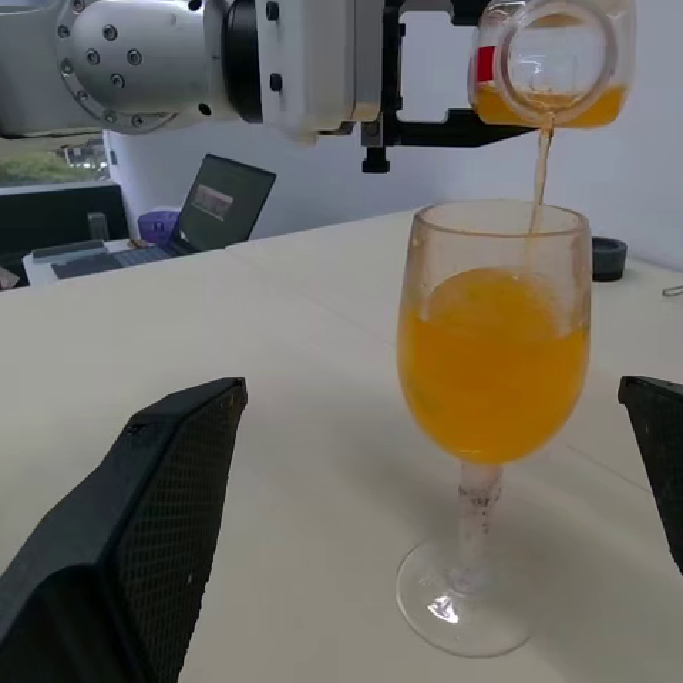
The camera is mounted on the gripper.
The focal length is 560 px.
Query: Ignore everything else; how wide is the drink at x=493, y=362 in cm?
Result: about 6.5 centimetres
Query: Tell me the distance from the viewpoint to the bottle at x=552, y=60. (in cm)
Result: about 18.3 centimetres
